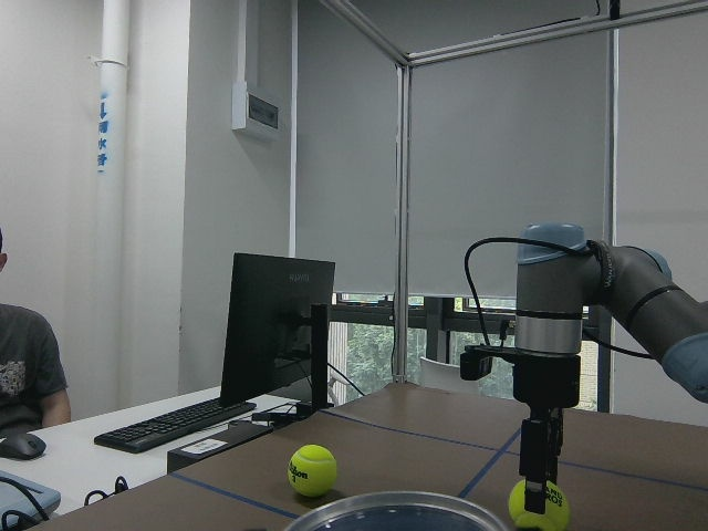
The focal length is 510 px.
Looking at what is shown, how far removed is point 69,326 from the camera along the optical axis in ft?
8.45

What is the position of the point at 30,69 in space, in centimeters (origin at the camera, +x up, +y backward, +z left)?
(92.4, -237.5, 150.6)

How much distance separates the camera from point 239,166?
273.2 centimetres

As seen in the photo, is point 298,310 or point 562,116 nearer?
point 298,310

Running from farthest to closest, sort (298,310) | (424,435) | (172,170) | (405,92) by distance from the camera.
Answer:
(172,170) > (405,92) > (298,310) > (424,435)

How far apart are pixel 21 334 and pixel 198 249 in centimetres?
103.3

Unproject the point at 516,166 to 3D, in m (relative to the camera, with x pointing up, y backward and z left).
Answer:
(0.500, -2.536, -0.800)

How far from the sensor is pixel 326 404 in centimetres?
126.8

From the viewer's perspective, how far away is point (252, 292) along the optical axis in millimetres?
1112

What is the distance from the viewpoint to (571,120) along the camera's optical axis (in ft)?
7.96

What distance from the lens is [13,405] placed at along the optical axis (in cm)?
149.0

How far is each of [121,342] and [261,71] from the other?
163.6cm

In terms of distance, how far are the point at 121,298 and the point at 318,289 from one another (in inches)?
60.31

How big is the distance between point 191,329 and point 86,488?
5.035 ft

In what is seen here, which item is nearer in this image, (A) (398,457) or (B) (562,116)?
(A) (398,457)

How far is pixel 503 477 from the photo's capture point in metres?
0.80

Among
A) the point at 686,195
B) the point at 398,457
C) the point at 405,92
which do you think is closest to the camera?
the point at 398,457

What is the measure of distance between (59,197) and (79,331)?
0.67 m

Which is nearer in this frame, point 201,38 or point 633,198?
point 633,198

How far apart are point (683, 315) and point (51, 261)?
104.67 inches

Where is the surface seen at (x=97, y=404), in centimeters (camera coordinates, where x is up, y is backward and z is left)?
(-65.6, -246.1, 123.0)

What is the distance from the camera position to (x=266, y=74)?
2901 mm

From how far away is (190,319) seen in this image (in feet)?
8.04
